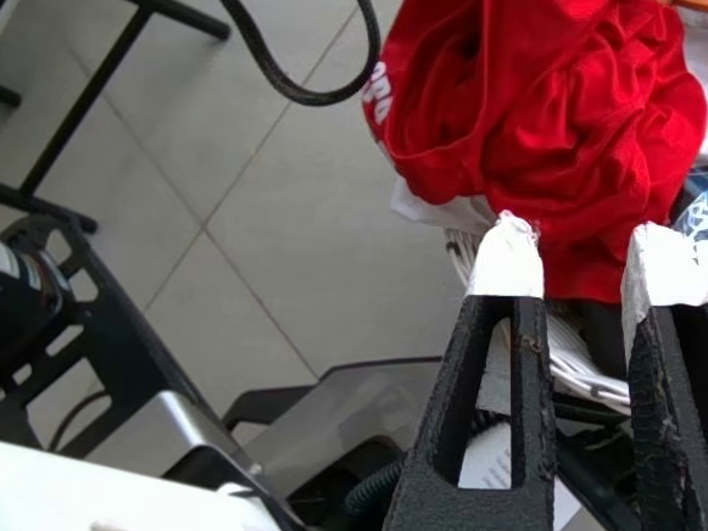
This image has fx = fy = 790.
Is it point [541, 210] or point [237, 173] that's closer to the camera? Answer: point [541, 210]
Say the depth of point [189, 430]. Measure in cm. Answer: 66.2
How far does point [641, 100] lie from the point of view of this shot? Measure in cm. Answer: 43.0
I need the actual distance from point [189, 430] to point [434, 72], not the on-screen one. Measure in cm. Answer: 34.7
